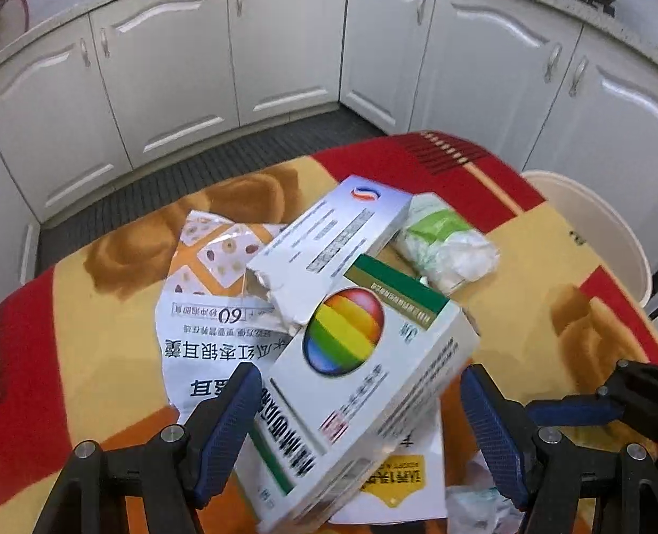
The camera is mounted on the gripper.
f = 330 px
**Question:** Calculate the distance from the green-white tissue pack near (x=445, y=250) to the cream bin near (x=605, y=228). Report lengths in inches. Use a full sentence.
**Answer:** Measured point to point, the green-white tissue pack near (x=445, y=250) and the cream bin near (x=605, y=228) are 17.2 inches apart.

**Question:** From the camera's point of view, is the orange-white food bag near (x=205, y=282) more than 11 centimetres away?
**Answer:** yes

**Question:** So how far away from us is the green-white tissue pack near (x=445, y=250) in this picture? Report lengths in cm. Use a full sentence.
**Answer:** The green-white tissue pack near (x=445, y=250) is at a depth of 20.0 centimetres.

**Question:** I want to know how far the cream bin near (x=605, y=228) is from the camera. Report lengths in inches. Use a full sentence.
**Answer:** The estimated depth of the cream bin near (x=605, y=228) from the camera is 15.9 inches.

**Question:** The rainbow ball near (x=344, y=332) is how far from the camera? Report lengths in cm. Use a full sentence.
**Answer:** Relative to the camera, the rainbow ball near (x=344, y=332) sits at a depth of 11.4 centimetres.

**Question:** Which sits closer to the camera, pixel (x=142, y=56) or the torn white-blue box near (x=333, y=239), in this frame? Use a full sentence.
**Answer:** Of pixel (x=142, y=56) and the torn white-blue box near (x=333, y=239), the camera is closer to the torn white-blue box near (x=333, y=239).

